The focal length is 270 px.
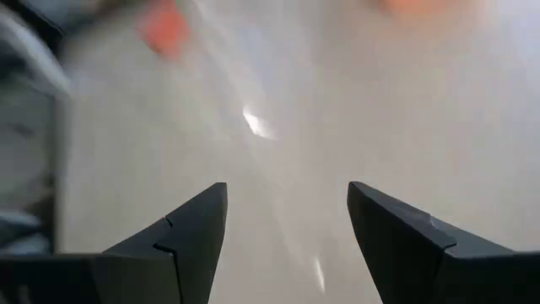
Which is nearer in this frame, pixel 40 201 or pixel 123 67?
pixel 40 201

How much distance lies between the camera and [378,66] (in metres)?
0.267

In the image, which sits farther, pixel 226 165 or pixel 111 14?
pixel 111 14

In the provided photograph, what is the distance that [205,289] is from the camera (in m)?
0.081

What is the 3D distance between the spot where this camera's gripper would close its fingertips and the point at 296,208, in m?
0.133

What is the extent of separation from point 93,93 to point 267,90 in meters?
0.281

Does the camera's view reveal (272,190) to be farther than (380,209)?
Yes

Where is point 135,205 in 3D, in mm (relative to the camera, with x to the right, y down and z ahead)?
(-144, 61, 296)

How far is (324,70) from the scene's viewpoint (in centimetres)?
28.6

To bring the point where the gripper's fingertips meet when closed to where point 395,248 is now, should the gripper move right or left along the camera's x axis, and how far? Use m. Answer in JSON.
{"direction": "right", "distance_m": 0.026}

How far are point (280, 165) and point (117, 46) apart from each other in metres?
0.354

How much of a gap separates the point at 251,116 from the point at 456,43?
205mm

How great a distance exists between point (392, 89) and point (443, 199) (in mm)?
106

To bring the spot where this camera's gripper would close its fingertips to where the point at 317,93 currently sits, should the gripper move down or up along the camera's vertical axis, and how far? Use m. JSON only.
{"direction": "up", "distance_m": 0.075}

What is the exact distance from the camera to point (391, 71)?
26.0 cm

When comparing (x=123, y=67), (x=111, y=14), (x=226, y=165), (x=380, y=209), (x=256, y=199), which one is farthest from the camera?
(x=111, y=14)

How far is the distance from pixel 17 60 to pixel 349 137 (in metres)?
0.608

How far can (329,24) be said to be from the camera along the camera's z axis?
0.309 meters

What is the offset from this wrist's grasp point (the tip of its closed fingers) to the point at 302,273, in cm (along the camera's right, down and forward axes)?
(1.6, 7.9, 10.6)

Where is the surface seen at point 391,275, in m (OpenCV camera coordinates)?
(0.036, 0.037, 0.080)

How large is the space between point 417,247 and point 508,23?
28.1 centimetres

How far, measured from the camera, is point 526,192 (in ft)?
0.620

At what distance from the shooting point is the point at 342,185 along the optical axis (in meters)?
0.232

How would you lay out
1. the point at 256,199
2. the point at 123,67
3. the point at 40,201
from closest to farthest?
the point at 256,199
the point at 40,201
the point at 123,67

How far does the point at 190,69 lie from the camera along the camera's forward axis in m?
0.354

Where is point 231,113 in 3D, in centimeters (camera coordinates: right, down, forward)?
(-4.0, -3.9, 30.3)

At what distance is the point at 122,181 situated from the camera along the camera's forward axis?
31.5 centimetres
